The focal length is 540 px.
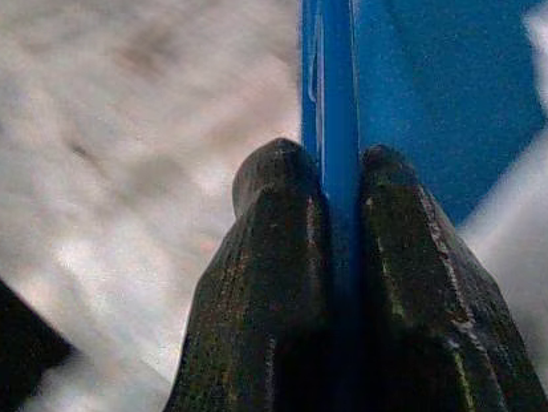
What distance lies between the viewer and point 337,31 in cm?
10.0

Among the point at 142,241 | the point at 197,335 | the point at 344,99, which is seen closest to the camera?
the point at 197,335

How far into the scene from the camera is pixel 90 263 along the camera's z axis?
0.925 metres

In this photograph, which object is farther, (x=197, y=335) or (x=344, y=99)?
(x=344, y=99)

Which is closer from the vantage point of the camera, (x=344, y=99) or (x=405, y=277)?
(x=405, y=277)

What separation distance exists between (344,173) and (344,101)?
15mm

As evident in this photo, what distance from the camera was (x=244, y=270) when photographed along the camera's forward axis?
6.3 cm

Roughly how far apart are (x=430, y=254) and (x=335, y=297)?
13 mm

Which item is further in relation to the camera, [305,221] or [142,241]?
[142,241]

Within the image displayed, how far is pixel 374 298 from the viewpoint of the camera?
0.066 metres

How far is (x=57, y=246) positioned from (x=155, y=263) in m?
0.174

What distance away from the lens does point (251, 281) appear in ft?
0.202

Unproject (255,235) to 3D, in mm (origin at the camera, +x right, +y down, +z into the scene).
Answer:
(-2, 4, 66)

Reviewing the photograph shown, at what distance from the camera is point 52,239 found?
3.109ft

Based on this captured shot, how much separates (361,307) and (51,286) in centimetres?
91.9

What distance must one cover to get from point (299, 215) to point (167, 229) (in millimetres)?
917

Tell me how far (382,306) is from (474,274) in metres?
0.012

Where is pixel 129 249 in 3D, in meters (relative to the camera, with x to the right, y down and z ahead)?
(-0.246, 0.073, 0.942)

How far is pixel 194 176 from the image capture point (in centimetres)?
103.1

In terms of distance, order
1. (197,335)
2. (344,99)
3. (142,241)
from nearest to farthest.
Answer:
(197,335)
(344,99)
(142,241)

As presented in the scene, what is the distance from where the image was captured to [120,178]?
1.021 metres

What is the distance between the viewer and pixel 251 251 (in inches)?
2.53

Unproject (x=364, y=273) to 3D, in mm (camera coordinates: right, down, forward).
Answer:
(12, 9, 70)
